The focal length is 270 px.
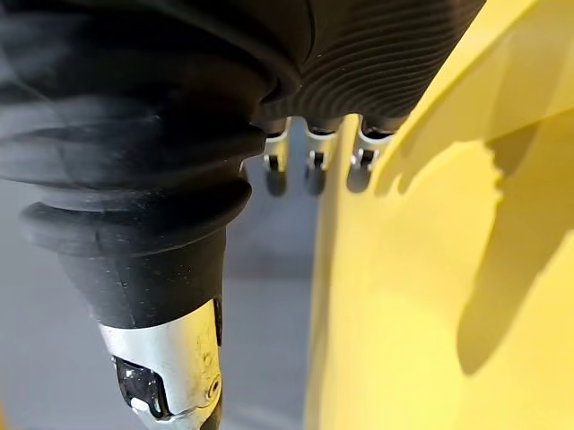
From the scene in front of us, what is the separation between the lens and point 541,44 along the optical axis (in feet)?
0.41

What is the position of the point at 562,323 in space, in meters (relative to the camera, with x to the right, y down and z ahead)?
(0.108, 0.037, 0.102)

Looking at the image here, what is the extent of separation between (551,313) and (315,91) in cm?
12.7

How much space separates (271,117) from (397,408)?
13.4 centimetres

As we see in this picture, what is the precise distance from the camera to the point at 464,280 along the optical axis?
108 millimetres

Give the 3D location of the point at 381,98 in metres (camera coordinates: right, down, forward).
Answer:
(0.028, -0.035, 0.074)

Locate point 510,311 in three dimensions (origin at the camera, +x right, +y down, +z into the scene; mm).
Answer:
(103, 38, 121)

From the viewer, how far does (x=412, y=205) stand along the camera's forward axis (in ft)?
0.57

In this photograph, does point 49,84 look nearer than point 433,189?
Yes

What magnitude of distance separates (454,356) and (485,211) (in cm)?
7.5

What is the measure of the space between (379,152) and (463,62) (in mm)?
84

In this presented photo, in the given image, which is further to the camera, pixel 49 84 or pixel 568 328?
pixel 568 328

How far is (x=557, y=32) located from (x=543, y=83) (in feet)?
0.09

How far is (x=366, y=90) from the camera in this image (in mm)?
69

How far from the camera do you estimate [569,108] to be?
11.2 cm

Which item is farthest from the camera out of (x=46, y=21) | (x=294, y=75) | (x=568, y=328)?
(x=568, y=328)

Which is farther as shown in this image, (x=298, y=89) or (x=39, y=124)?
(x=298, y=89)

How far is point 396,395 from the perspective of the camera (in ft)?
0.41

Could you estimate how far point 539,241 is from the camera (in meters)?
0.12

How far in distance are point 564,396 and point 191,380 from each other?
5.15 inches

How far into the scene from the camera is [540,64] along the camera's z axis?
12.4cm

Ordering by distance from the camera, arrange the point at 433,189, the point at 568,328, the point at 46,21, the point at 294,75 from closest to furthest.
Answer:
the point at 46,21, the point at 294,75, the point at 568,328, the point at 433,189

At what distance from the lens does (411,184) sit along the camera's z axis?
18.1cm
